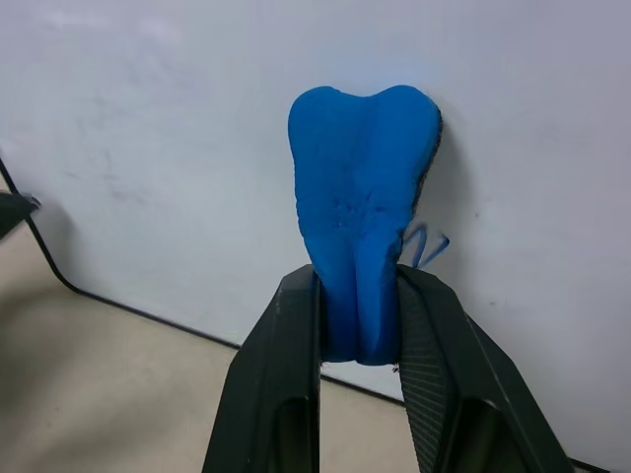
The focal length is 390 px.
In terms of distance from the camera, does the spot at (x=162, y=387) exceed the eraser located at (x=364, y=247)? Yes
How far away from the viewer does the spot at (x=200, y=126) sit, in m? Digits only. 0.122
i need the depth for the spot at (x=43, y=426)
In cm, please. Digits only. 17.6
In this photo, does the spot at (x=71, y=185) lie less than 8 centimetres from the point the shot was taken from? No
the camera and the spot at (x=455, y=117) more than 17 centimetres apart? No
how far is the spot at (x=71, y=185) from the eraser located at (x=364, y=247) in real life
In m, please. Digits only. 0.137
